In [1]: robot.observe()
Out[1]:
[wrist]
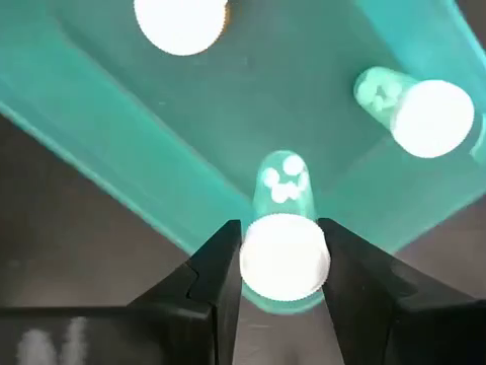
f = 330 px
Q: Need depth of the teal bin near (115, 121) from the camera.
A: 15.6 cm.
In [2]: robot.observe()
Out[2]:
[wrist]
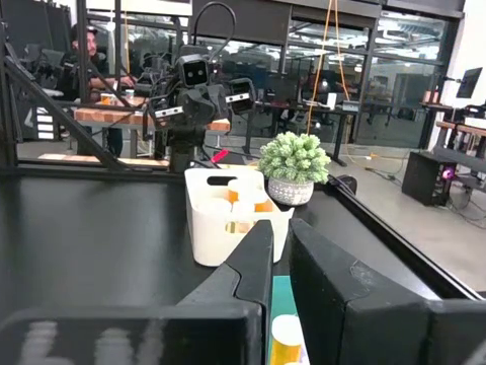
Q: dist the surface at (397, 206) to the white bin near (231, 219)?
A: 325.1 cm.
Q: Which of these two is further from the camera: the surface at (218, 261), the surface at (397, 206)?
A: The surface at (397, 206).
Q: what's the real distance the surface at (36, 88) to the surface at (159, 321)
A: 78.3 cm.
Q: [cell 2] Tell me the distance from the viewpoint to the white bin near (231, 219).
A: 41.9 cm.
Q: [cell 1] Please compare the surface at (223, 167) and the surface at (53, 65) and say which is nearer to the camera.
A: The surface at (53, 65).
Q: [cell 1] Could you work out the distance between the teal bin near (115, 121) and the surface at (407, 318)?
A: 14.4 cm.
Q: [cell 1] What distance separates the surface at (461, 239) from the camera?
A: 21.3 cm.
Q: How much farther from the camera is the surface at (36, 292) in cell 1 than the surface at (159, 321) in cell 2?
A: 20.9 cm.
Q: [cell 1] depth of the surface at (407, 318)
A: 5.5 cm.
